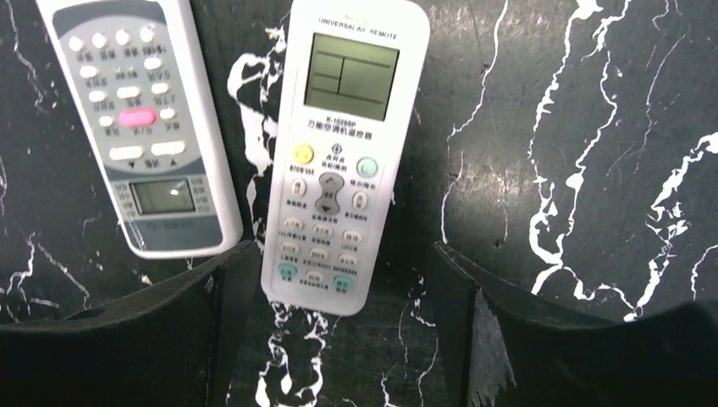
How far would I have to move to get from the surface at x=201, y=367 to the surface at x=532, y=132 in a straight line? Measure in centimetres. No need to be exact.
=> 15
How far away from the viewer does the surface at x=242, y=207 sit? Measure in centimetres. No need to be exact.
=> 18
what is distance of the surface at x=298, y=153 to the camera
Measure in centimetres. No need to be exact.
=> 14
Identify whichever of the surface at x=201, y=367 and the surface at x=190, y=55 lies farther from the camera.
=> surface at x=190, y=55
